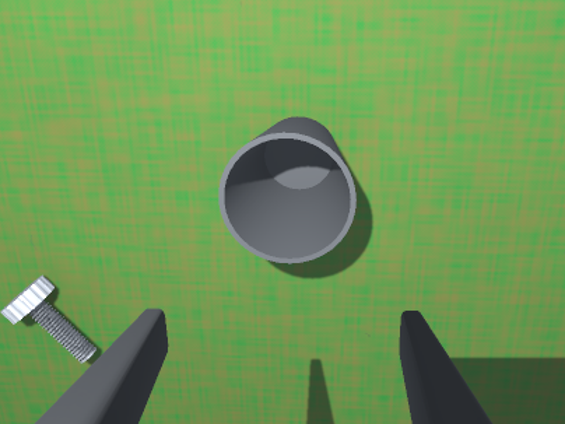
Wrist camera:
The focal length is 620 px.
what is distance of the bolt seen at column 48, row 318 to the camera
[cm]
45.8 cm
If I'm looking through this camera, how far away is the cup seen at column 288, row 192? [cm]
41.8 cm
How far into the scene is the spot at pixel column 325, row 392, counting from the camera? [cm]
48.6 cm
Looking at this photo, what's the depth of the spot at pixel column 492, row 115? [cm]
39.8 cm
what is distance of the spot at pixel column 435, row 167 to the camera
[cm]
41.4 cm
What distance separates the spot at pixel column 358, row 7 from the camera? [cm]
38.4 cm
camera to the spot at pixel column 266, row 283 distance pls
[cm]
45.7 cm
Compute the depth of the spot at pixel column 171, row 192 in camera coordinates. [cm]
43.9 cm
